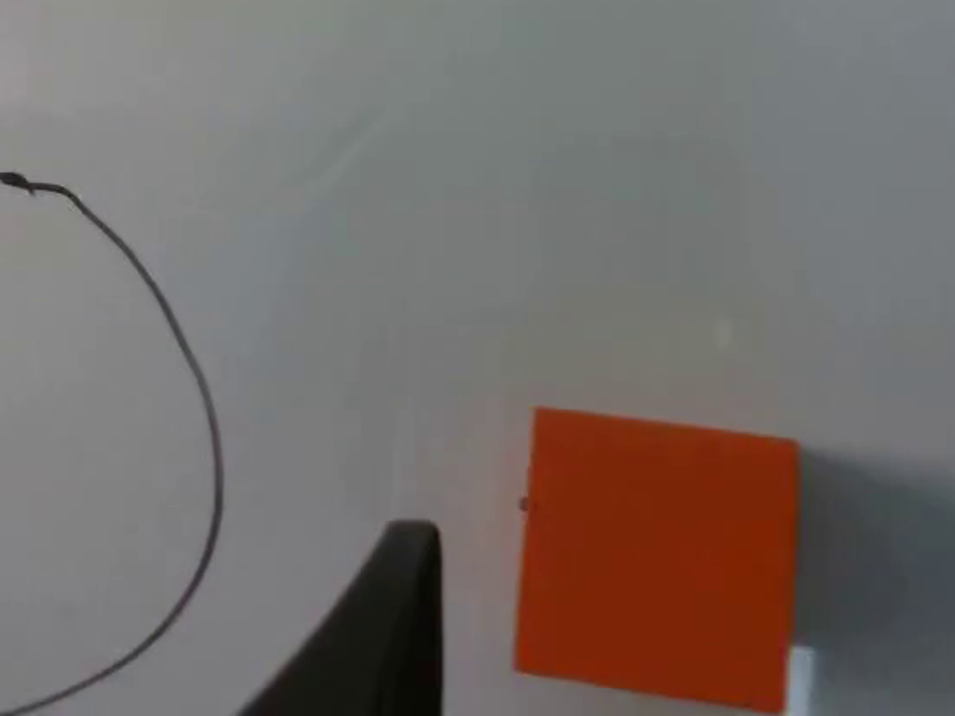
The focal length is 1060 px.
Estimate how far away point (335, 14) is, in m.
0.283
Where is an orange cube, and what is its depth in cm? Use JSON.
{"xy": [657, 586], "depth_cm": 19.6}
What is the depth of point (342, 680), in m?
0.082
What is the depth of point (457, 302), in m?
0.265
